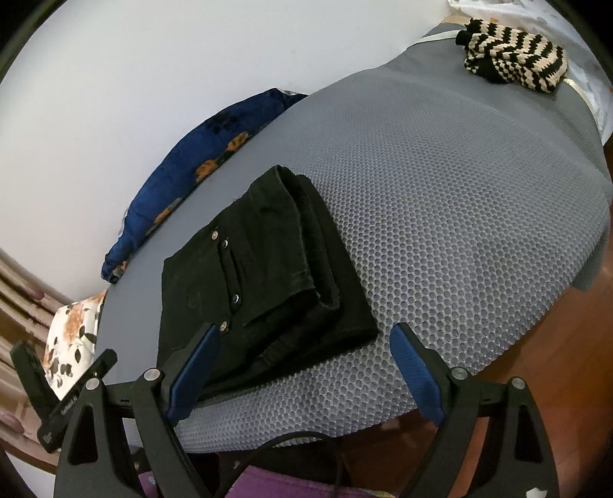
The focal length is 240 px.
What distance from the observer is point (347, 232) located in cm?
20.3

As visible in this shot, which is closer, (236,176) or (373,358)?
(373,358)

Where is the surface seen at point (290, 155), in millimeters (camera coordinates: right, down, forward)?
(-20, -159, 338)

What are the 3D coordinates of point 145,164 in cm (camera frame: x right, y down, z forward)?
(-45.3, -27.1, 52.3)

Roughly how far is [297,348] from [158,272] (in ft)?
1.280

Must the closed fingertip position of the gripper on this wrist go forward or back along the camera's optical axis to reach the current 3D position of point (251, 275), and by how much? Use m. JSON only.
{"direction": "forward", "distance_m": 0.066}

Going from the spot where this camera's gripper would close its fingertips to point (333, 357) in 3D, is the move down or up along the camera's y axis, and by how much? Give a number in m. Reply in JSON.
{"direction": "down", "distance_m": 0.034}

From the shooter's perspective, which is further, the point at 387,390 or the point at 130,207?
the point at 130,207

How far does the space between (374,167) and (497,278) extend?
0.166 m

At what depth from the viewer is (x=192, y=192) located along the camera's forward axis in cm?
52.6

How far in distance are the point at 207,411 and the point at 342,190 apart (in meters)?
0.263

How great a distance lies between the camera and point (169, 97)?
420mm

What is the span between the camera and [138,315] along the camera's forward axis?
0.380 meters

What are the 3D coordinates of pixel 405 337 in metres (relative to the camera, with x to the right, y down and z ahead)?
(0.045, 0.035, 0.093)

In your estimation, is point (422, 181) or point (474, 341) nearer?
point (474, 341)

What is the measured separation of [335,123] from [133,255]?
2.317 ft

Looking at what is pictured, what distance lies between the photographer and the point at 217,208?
386mm

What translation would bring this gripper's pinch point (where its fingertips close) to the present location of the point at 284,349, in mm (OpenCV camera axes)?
(-14, 22, 15)

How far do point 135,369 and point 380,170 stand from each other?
470 mm

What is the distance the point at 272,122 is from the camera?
47.3 cm

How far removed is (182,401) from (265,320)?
0.083m

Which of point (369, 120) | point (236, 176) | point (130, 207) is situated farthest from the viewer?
point (130, 207)

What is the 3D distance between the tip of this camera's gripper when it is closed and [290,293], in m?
0.020

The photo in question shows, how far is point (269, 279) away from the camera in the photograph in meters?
0.163

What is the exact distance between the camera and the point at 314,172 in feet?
0.918

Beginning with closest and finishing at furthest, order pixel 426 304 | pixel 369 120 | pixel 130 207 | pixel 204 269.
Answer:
pixel 426 304, pixel 204 269, pixel 369 120, pixel 130 207

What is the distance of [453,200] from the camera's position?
0.534ft
